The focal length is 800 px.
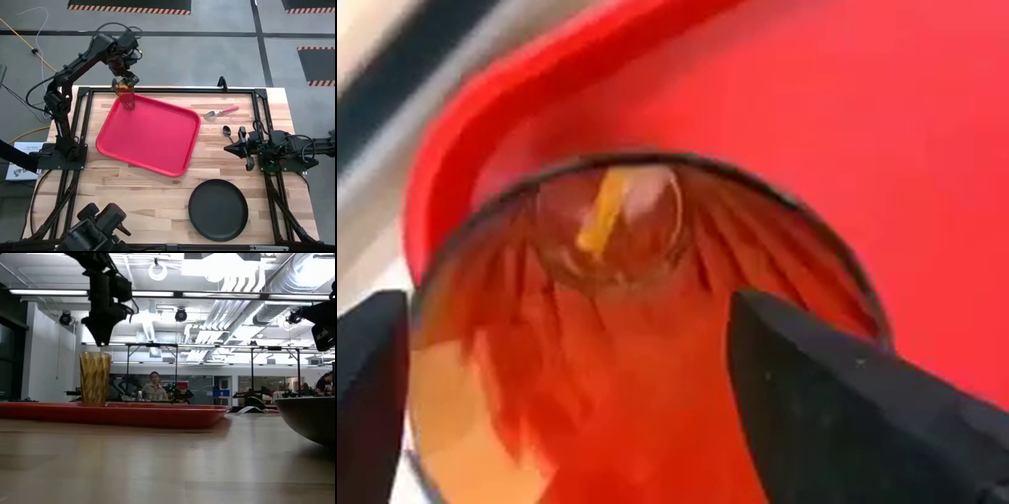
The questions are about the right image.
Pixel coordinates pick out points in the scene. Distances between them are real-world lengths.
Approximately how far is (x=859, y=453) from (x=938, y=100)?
248 mm

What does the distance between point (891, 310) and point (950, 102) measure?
7.9cm

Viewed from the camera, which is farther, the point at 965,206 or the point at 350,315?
the point at 965,206

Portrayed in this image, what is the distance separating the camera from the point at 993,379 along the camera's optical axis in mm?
334

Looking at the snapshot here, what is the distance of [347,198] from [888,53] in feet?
0.668

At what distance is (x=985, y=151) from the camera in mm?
313

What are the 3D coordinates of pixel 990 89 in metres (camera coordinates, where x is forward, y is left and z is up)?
(0.307, -0.110, 0.058)

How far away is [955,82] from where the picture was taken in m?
0.305

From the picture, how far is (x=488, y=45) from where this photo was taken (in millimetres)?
279

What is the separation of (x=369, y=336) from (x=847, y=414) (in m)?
0.049

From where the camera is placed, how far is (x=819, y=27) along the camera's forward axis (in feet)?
0.964

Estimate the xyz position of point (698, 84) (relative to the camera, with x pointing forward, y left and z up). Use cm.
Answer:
(29.2, -0.9, 6.0)

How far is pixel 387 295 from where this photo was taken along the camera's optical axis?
0.330ft

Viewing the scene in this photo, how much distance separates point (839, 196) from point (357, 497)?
25.4 cm

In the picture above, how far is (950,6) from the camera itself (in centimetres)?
29.8

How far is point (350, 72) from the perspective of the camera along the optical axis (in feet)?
0.877

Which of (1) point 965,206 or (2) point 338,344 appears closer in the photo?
(2) point 338,344

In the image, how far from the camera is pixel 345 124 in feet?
0.895

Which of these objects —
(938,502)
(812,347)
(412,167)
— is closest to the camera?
(938,502)

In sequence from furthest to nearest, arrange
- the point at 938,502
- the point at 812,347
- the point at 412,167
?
the point at 412,167, the point at 812,347, the point at 938,502

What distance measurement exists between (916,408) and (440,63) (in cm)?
23.9

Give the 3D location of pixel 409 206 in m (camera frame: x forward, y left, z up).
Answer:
(0.270, 0.092, 0.016)

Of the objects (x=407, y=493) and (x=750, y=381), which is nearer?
(x=750, y=381)
